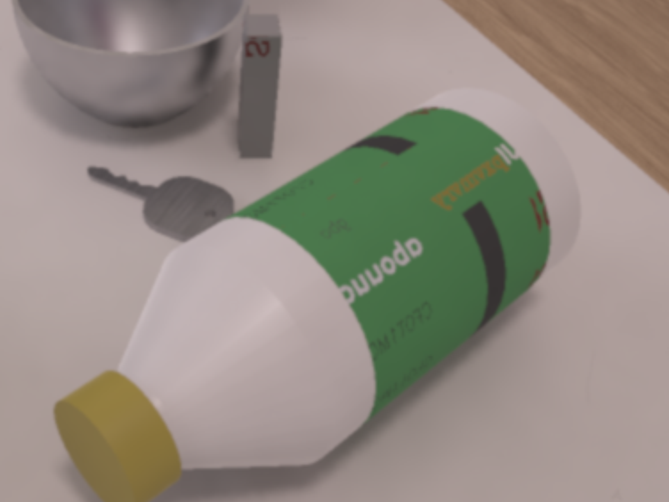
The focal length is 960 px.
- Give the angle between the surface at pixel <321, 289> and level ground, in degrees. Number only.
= 26
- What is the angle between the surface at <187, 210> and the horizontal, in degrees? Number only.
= 0
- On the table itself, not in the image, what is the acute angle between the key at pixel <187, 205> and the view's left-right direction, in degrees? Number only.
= 23
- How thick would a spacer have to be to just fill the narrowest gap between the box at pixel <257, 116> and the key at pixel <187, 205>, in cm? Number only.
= 1.9
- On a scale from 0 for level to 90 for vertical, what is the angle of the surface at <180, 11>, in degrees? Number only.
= 63
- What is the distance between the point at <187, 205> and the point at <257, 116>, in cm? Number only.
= 4.0
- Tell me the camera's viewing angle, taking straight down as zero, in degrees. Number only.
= 46
